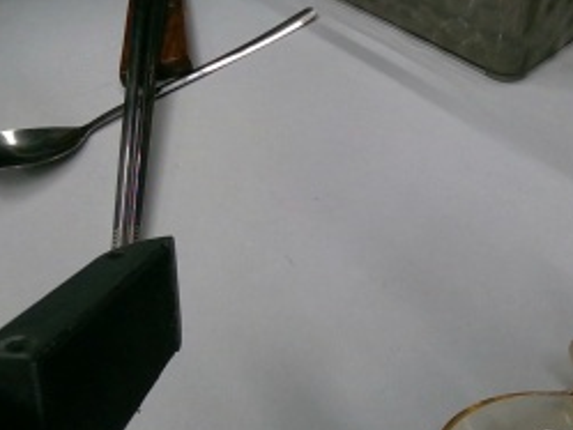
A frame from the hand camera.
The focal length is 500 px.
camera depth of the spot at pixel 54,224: 0.205 meters
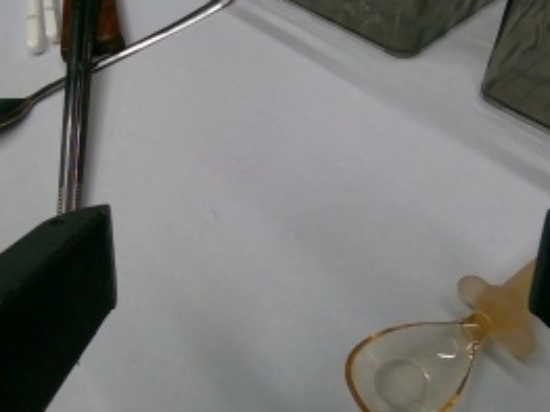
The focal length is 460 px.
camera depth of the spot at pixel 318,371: 0.138 meters
